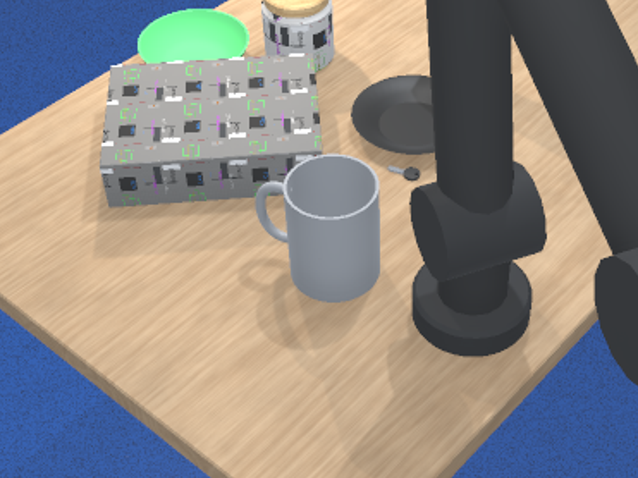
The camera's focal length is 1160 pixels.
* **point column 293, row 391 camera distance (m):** 1.05
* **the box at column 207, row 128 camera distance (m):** 1.22
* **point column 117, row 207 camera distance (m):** 1.23
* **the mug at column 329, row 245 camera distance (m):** 1.07
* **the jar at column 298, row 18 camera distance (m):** 1.32
